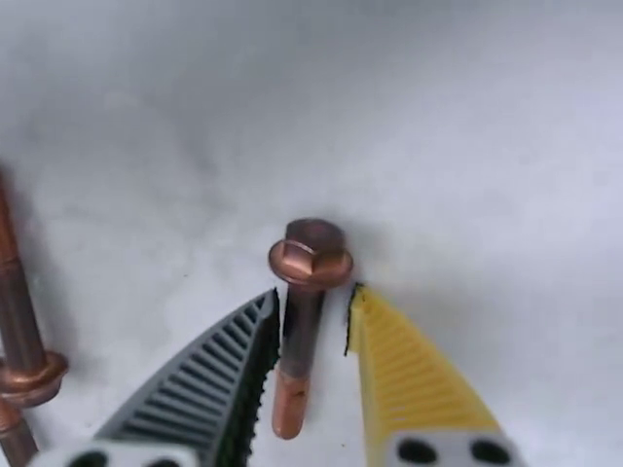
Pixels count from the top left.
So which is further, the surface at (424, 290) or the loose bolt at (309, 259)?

The surface at (424, 290)

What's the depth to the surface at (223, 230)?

Approximately 0.131 m

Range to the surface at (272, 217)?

Approximately 0.126 m

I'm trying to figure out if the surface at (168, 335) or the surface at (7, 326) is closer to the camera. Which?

The surface at (7, 326)

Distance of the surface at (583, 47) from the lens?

Approximately 0.096 m

